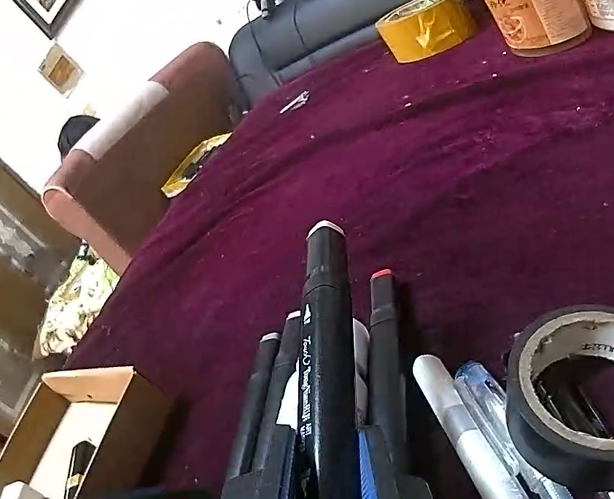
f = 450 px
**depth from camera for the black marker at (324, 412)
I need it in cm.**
The z-distance from the camera to the black marker at (324, 412) is 11.6 cm.

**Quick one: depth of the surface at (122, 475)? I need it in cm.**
The z-distance from the camera to the surface at (122, 475) is 22.0 cm.

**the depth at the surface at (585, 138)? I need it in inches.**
The distance from the camera to the surface at (585, 138) is 8.3 in.

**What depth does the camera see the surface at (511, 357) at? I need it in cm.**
The surface at (511, 357) lies at roughly 11.8 cm from the camera.

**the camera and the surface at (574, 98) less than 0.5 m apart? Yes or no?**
yes

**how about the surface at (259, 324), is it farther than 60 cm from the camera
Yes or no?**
no

